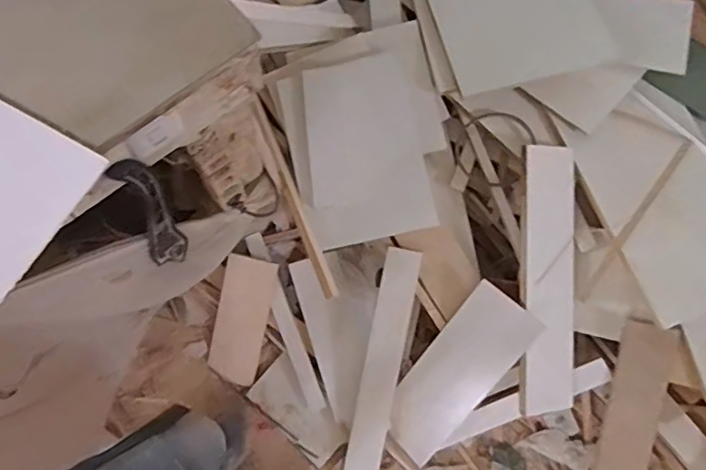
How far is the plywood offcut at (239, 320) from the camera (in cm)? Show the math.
Edge pixels: (257, 259), (227, 382)
True span: about 30.1 cm
Apparent span = sqrt((257 - 227)^2 + (382 - 259)^2) = 127 px
Focal length: about 570 px
Distance from the camera = focal length * true span / apparent span = 570 * 30.1 / 127 = 135.1 cm
